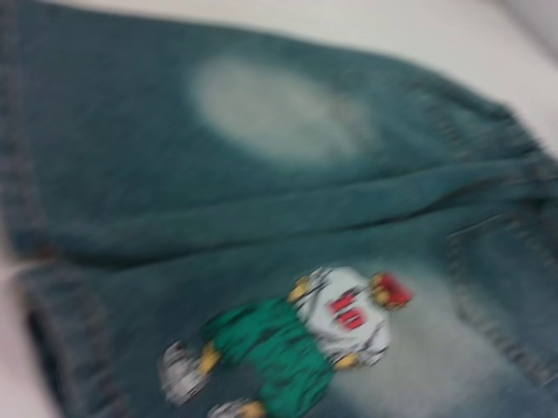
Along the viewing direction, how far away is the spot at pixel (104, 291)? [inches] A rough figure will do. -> 9in
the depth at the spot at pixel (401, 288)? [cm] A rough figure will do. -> 33cm
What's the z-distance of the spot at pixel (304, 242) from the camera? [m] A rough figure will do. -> 0.30m
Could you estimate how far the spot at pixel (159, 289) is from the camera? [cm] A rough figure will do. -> 24cm
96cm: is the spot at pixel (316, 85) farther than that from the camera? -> No
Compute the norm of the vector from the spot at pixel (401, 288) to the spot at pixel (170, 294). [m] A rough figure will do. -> 0.16m
